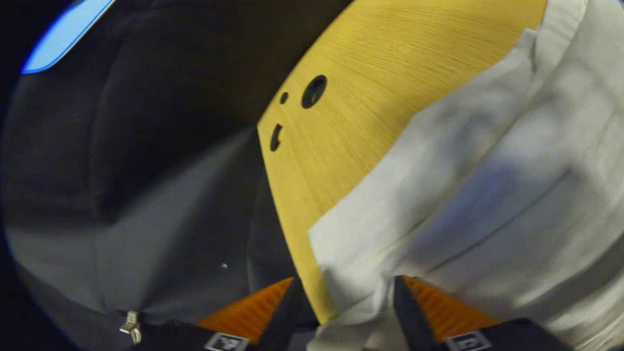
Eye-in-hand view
depth difference (point [291, 28] farther than the yellow wooden table at [393, 58]): 118 millimetres
point [513, 73] camera depth: 95 millimetres
distant one of point [206, 214], point [265, 318]: point [206, 214]
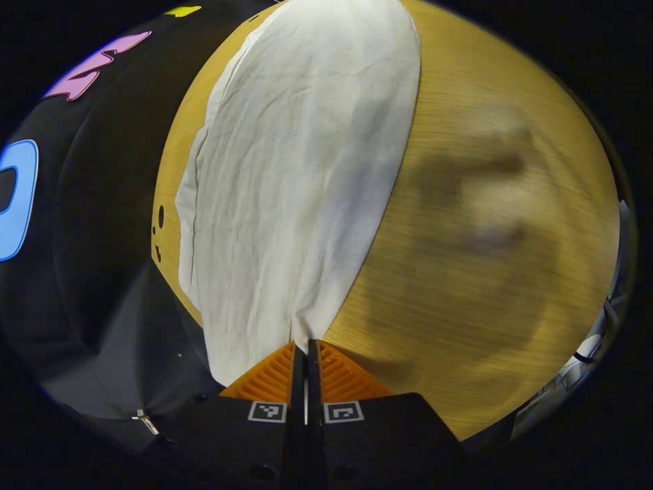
depth difference (point [249, 145] farther than point [494, 224]): 83 millimetres
the wooden table at [485, 285] camera depth: 81 millimetres
distant one of point [423, 386], point [300, 135]: point [300, 135]
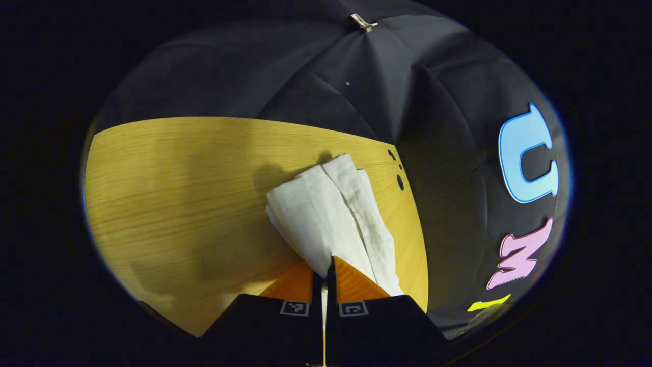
depth difference (point [388, 96] farther than point [271, 158]): 299 millimetres
the white trousers at [330, 214] camera depth: 160 millimetres
distant one of point [413, 139], point [236, 105]: point [413, 139]
